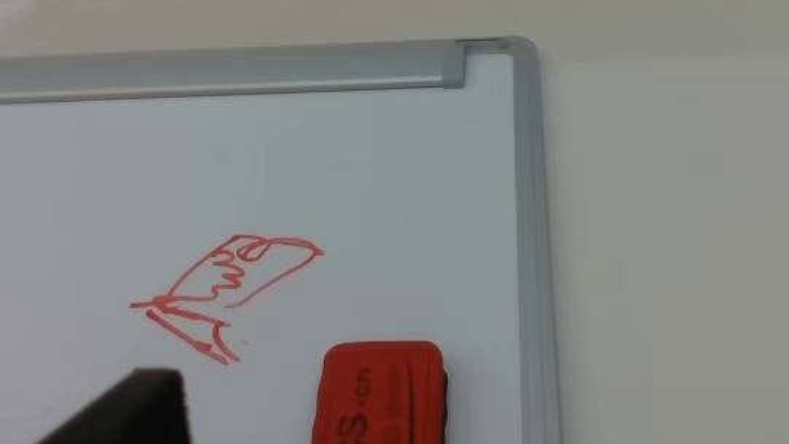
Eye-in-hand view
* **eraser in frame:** Yes.
